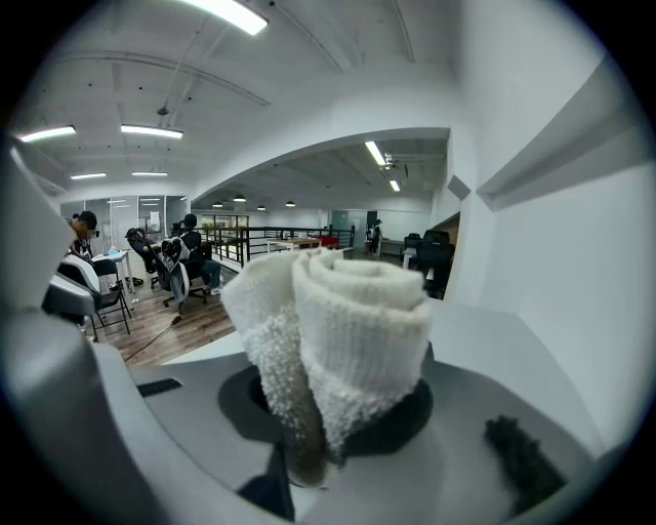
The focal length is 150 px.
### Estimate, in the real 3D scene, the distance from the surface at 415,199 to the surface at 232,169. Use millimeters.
About 5859 millimeters

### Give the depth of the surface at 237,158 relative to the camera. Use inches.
About 105.7 inches

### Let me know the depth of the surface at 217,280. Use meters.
About 2.298 meters

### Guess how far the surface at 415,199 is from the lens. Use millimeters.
About 5068 millimeters

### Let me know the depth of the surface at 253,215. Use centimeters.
About 542.1 centimeters

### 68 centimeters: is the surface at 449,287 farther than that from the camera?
Yes

